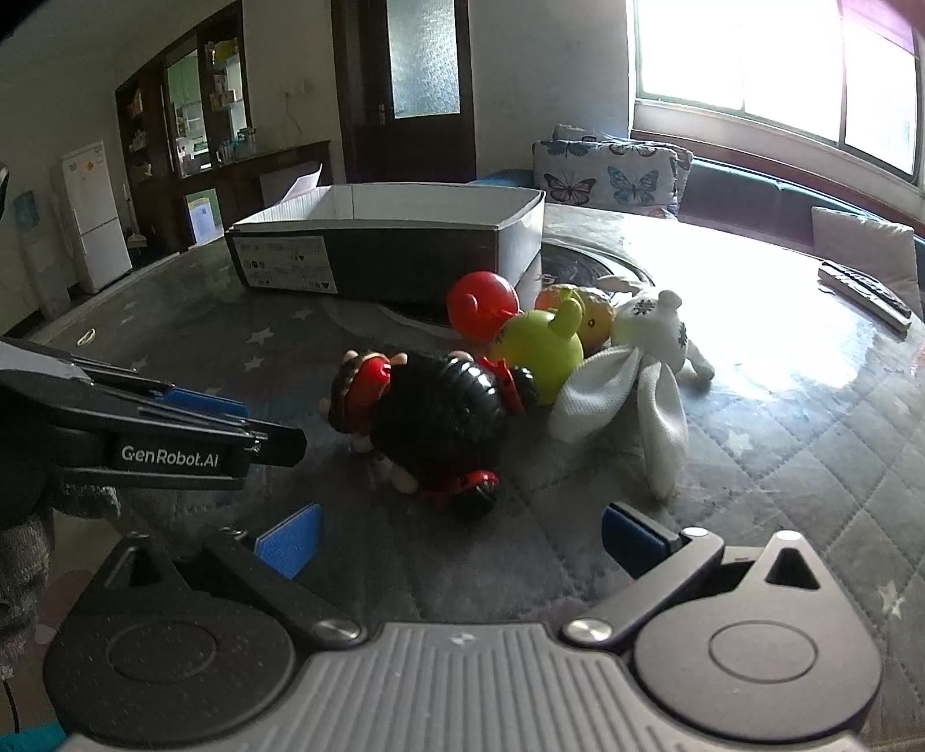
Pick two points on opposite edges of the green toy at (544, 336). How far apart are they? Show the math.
True size ≈ 3.7 cm
Opposite edges: (519, 313), (576, 366)
Size in the image = sqrt((576 - 519)^2 + (366 - 313)^2) = 78 px
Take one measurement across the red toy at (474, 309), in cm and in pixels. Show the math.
True size ≈ 4.5 cm
Opposite edges: (455, 329), (505, 279)
Size in the image = sqrt((505 - 455)^2 + (329 - 279)^2) = 71 px
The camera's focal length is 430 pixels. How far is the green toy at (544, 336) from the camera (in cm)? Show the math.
Distance from the camera = focal length * true size / size in the image = 430 * 3.7 / 78 = 20.4 cm
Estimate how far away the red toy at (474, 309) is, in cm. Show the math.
Distance from the camera = focal length * true size / size in the image = 430 * 4.5 / 71 = 27.3 cm
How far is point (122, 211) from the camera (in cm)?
305.5
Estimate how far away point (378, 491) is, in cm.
18.4
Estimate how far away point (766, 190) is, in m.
1.340
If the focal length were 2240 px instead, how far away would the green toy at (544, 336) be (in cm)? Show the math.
Distance from the camera = focal length * true size / size in the image = 2240 * 3.7 / 78 = 106.3 cm
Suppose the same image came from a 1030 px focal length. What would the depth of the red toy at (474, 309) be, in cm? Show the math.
Distance from the camera = focal length * true size / size in the image = 1030 * 4.5 / 71 = 65.3 cm
